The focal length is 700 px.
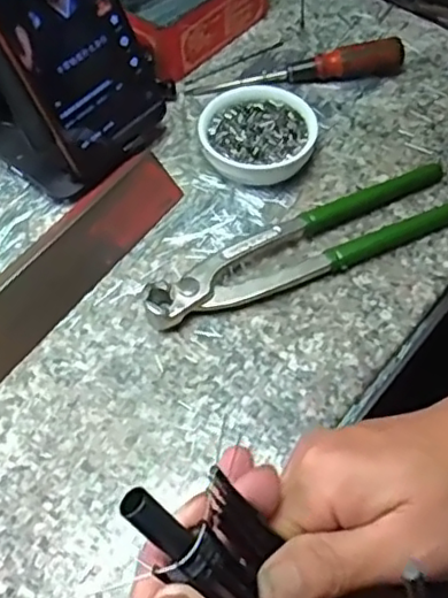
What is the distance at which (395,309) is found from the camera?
0.386 m

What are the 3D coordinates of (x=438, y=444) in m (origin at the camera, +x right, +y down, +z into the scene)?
(0.076, 0.050, 0.256)

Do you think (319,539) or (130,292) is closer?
(319,539)

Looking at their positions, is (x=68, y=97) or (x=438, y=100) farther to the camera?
(x=438, y=100)

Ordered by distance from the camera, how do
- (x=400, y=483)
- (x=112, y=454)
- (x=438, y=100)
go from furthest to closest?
(x=438, y=100)
(x=112, y=454)
(x=400, y=483)

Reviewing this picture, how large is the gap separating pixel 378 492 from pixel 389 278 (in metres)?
0.170

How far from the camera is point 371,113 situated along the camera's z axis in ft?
1.540

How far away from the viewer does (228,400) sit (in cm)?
35.9

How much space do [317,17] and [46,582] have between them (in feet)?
1.412

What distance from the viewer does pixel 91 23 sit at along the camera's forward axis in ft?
1.272

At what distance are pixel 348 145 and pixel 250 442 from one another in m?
0.212

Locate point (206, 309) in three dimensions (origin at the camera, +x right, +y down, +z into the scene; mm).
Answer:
(-10, 5, 382)

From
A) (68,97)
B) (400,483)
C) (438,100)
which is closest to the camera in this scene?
(400,483)

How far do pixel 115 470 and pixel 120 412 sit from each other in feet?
0.096

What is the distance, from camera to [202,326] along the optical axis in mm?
382

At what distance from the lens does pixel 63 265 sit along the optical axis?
38.3 centimetres

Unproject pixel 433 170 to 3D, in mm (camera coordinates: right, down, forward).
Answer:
(130, -81, 430)

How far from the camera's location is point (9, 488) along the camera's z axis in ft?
1.108

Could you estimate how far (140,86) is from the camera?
424 millimetres

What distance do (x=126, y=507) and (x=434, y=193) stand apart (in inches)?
11.65

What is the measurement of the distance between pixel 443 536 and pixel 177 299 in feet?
0.586

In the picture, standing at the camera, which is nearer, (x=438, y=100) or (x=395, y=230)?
(x=395, y=230)

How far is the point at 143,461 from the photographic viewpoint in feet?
1.129
